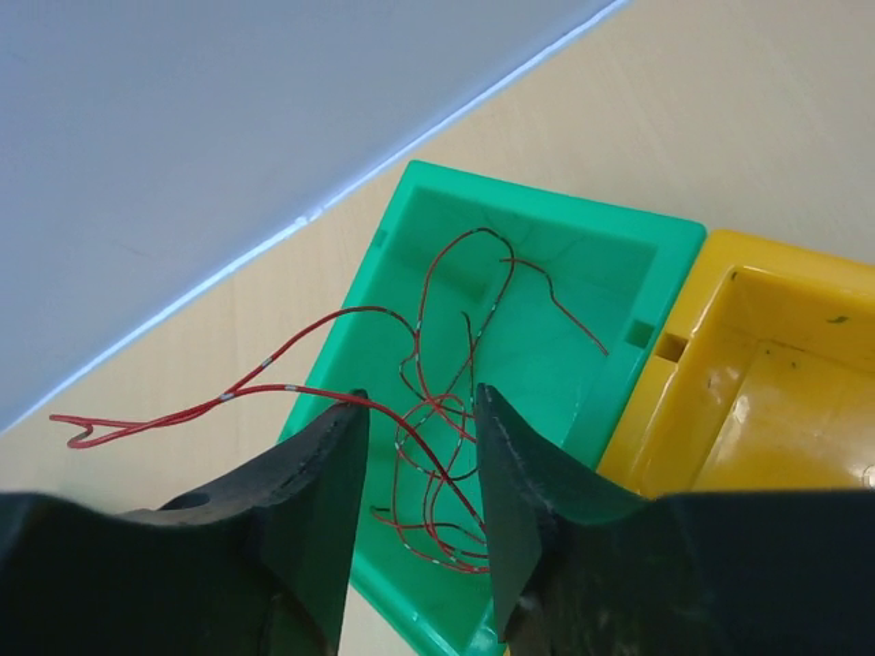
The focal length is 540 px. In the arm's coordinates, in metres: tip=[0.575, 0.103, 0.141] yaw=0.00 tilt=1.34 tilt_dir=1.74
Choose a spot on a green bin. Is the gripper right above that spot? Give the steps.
Green bin: at (574, 349)
Where the gripper would land: (571, 457)
Offset right in the picture ≈ 0.008 m
Offset up in the picture ≈ 0.045 m
Picture right, in the arm's axes = (cos(yaw), sin(yaw)) = (cos(0.00), sin(0.00)) = (1.000, 0.000)
Picture up, in the arm's axes = (-sin(yaw), cos(yaw)) = (0.000, 1.000)
Move = offset right × picture right + offset up × picture up = 0.008 × (1.000, 0.000) + 0.045 × (0.000, 1.000) = (0.008, 0.045) m
New position = tip + move = (0.575, 0.103) + (0.008, 0.045) = (0.583, 0.148) m
Distance to move = √(0.008² + 0.045²) = 0.046 m
Lined up (within 0.02 m)? 0.046 ≥ 0.02, so no
